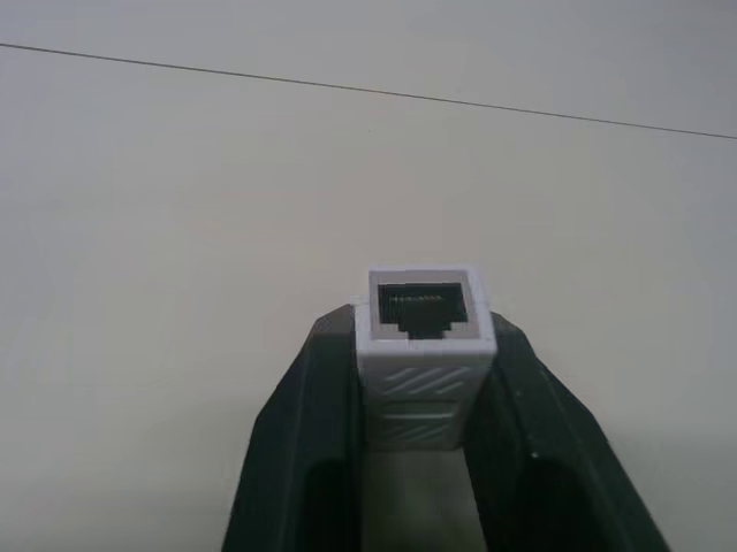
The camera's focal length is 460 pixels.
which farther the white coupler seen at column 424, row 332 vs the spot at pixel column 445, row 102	the spot at pixel column 445, row 102
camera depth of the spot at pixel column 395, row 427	80 mm
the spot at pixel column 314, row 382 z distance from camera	66 mm
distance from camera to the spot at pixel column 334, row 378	66 mm
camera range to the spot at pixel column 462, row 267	77 mm
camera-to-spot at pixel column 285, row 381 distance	68 mm
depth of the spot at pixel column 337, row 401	63 mm
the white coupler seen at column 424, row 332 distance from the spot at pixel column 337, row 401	17 mm
